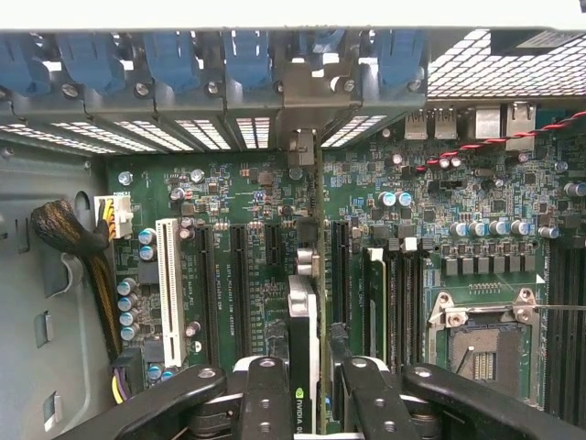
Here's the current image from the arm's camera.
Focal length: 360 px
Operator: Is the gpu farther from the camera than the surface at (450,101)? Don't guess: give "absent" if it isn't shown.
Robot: No.
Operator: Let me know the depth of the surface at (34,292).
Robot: About 0.154 meters.
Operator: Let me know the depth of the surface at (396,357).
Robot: About 0.230 meters.
